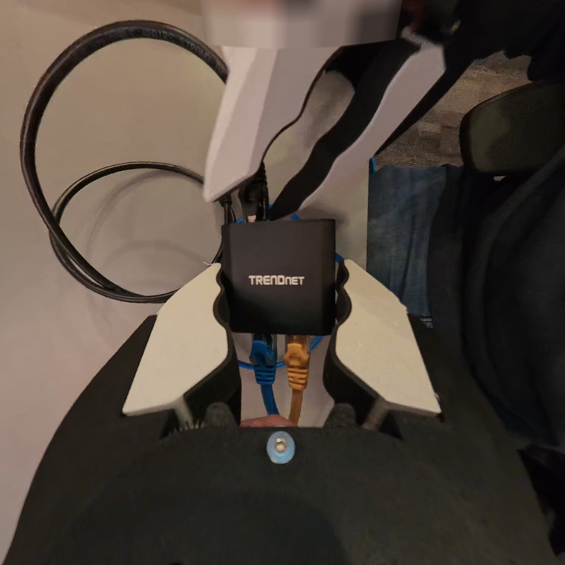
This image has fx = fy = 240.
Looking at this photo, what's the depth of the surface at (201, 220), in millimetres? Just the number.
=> 246
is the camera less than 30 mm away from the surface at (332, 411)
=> No.
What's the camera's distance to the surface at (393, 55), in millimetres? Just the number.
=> 91
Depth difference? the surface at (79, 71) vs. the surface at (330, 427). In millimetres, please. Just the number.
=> 161
